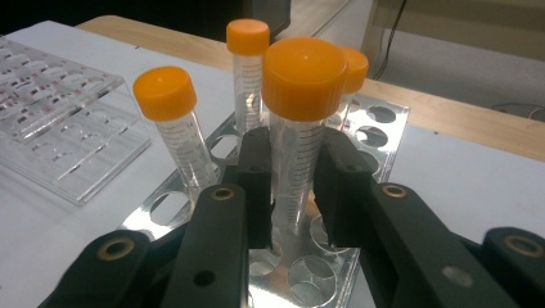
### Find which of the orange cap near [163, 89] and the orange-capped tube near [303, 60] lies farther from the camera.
The orange cap, it's more distant.

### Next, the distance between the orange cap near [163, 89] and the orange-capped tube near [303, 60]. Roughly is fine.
approx 2in

